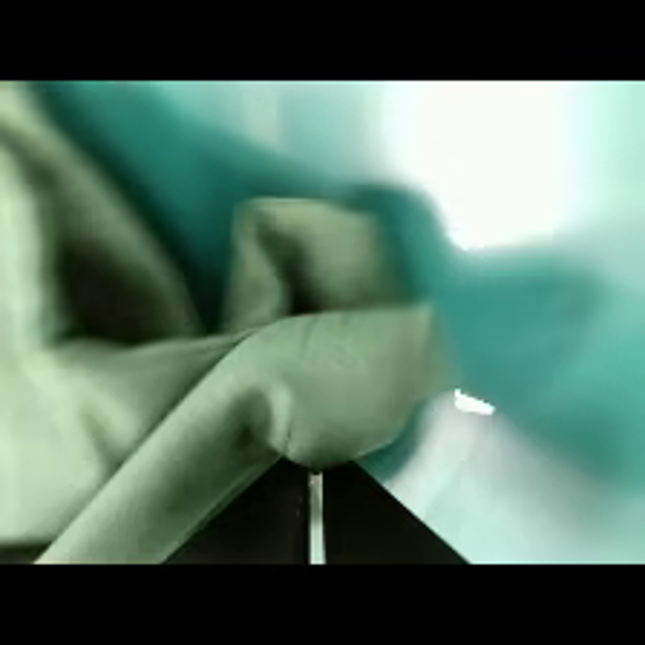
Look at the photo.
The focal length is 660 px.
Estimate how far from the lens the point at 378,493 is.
About 132 millimeters.
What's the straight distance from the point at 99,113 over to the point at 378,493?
About 140 millimeters.
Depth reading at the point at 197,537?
About 114 millimeters.
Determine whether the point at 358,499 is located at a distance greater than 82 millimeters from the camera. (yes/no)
Yes.
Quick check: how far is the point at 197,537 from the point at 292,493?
About 25 millimeters.
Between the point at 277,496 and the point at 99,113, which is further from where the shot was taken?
The point at 99,113.
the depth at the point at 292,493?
About 133 millimeters.
